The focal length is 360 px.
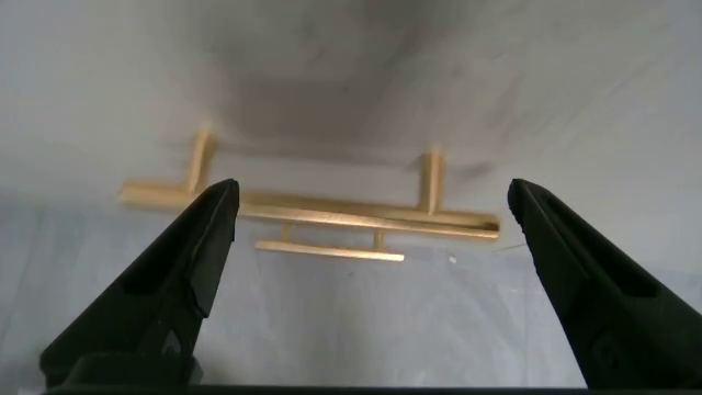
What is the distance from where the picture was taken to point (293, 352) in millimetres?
511

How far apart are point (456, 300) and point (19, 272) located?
2.148ft

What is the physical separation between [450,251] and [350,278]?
15.7cm

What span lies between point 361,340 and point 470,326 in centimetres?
15.9

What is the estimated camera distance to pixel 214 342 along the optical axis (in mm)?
509

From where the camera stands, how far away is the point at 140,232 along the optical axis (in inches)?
21.42

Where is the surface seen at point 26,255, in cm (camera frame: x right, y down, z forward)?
(-48.9, 8.8, 54.3)

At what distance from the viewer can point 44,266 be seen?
538 millimetres

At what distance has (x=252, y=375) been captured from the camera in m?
0.505

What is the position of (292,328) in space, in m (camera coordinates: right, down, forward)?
(-0.083, 0.190, 0.518)

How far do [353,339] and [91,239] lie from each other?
1.389 ft

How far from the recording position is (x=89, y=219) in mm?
550

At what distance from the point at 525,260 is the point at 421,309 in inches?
6.99

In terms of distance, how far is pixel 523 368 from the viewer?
512 mm

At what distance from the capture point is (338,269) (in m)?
0.538

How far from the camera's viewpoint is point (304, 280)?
0.534 metres

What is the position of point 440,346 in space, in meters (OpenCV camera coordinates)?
(0.130, 0.215, 0.516)

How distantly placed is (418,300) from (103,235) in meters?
0.485
